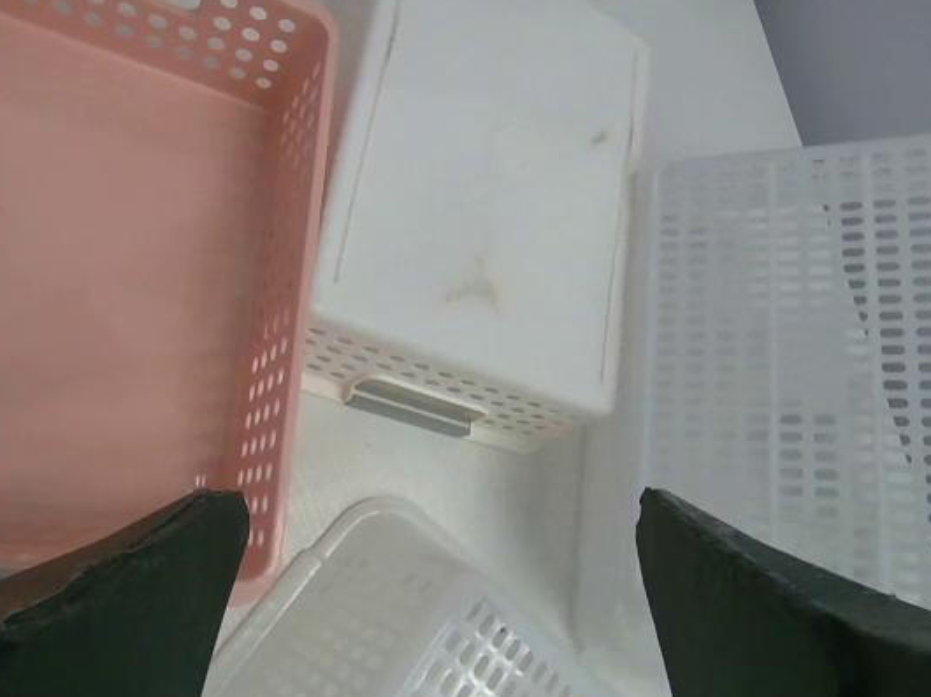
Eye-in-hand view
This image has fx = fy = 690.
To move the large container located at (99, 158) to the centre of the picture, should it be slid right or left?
Right
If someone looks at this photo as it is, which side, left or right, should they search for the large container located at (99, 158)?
Left
